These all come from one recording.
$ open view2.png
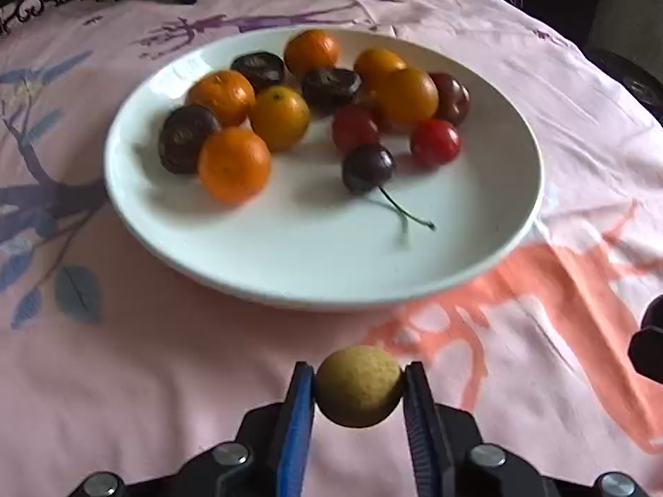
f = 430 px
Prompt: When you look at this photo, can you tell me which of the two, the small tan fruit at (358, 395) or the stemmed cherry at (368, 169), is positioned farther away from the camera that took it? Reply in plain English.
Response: The stemmed cherry lies farther out.

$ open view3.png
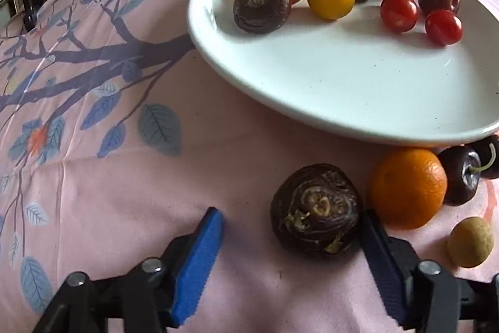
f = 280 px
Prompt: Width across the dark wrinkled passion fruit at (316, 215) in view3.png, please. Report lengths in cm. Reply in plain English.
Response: roughly 3.8cm

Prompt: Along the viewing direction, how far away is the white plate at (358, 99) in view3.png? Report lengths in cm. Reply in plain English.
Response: Somewhere near 15.4cm.

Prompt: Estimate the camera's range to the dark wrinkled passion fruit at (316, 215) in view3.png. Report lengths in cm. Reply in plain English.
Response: About 10.4cm.

